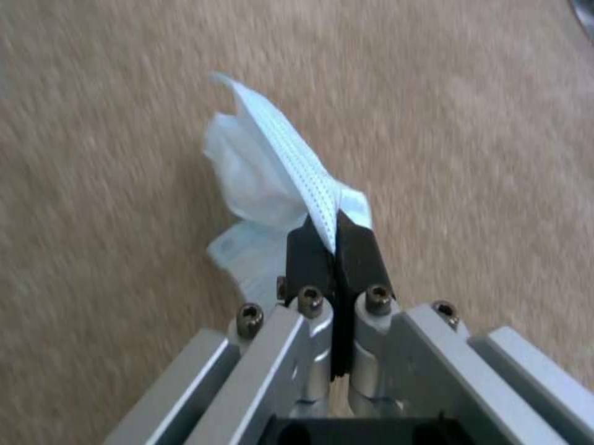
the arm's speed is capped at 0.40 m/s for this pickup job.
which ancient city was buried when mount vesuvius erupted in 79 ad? pompeii, along with nearby herculaneum
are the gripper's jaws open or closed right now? the jaws are closed, pinching the light blue item between their black tips.
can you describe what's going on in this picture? a gripper with silver arms and black tips is holding a crumpled light blue face mask. below it is a plain tan, carpet-like surface, and a bit of something shiny peeks in at the top right corner.
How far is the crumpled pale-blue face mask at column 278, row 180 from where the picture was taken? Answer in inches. 5.7 in
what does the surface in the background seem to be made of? it looks like tan carpet or a similar fuzzy fabric.
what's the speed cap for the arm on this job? 0.40 m/s
